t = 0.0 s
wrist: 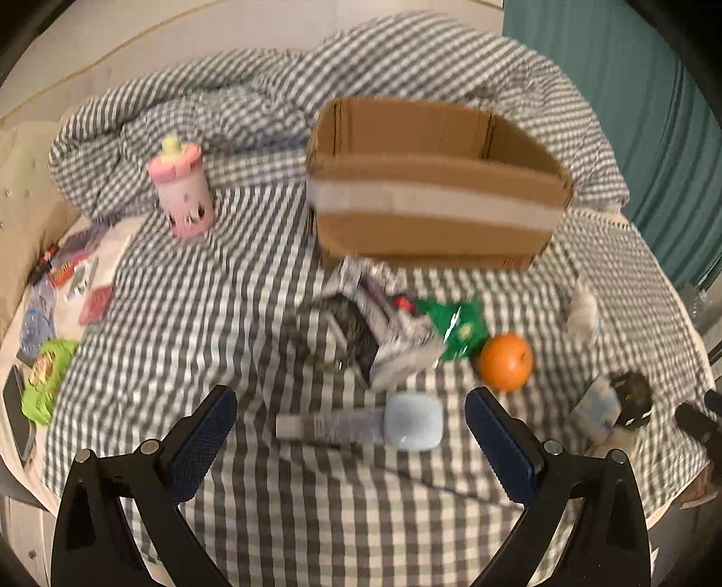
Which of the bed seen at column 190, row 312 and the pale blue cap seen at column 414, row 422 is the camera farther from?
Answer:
the bed
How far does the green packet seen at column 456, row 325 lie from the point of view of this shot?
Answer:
24.7 cm
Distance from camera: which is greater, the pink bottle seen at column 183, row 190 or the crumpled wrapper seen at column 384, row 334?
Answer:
the pink bottle
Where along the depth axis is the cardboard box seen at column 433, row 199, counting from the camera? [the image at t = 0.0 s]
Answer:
22.0 cm
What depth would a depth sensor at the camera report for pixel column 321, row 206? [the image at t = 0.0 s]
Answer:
22.4 cm
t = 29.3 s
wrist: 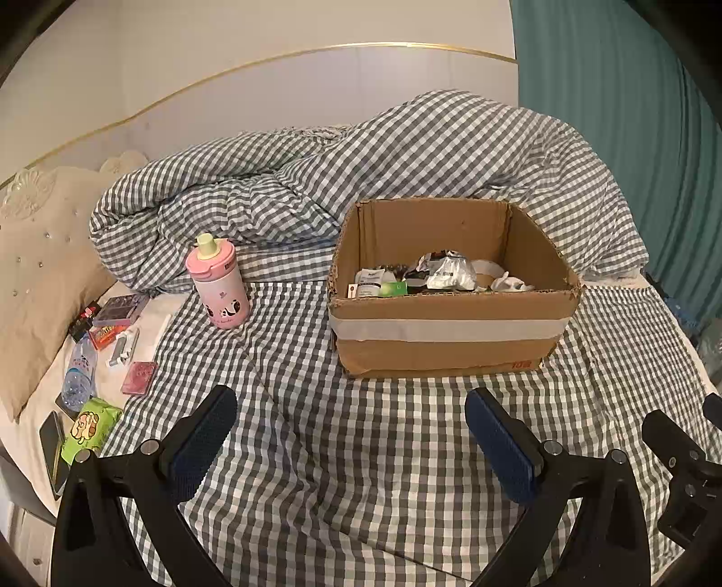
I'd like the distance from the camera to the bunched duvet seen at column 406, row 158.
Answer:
37.1 cm
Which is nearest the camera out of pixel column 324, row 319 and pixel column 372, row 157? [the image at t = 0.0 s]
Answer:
pixel column 372, row 157
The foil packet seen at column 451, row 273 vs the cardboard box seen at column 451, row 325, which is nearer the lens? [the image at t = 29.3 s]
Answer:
the cardboard box
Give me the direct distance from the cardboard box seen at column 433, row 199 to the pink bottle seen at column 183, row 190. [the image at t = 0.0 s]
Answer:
32.0 cm
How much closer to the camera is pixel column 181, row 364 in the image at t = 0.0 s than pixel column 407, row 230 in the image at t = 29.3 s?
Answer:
18.2 cm
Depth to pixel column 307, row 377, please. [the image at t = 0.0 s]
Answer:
23.6 cm
